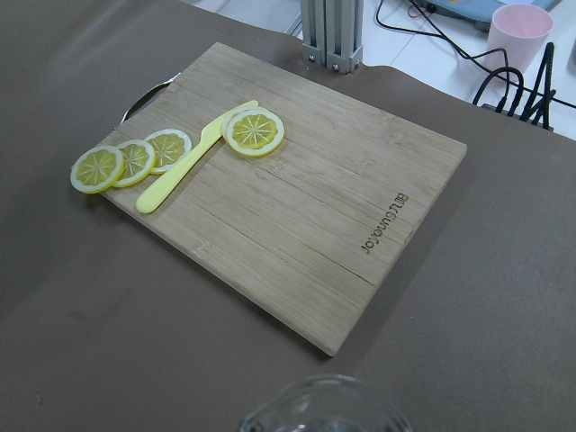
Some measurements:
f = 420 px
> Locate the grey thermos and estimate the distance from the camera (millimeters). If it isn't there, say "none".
none
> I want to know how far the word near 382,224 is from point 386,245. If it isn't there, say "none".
around 20 mm
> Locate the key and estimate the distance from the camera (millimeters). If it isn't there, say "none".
none
